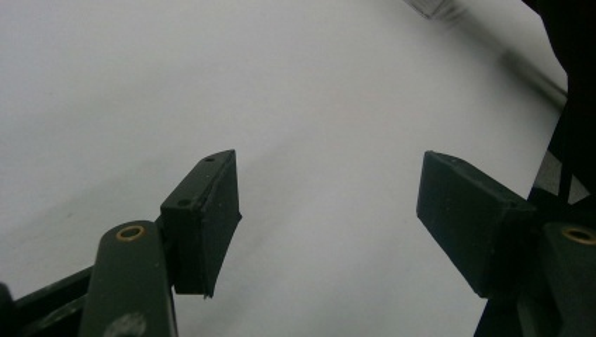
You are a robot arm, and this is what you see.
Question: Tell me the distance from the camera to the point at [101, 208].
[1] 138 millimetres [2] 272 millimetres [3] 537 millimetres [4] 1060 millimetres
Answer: 1

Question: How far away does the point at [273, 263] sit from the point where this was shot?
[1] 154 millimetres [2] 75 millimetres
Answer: 1

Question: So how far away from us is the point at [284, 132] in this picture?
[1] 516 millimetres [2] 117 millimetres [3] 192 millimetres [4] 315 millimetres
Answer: 3

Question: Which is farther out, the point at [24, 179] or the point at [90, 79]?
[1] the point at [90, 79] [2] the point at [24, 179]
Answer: 1

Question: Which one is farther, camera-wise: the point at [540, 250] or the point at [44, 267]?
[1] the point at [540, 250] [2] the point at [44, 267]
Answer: 2

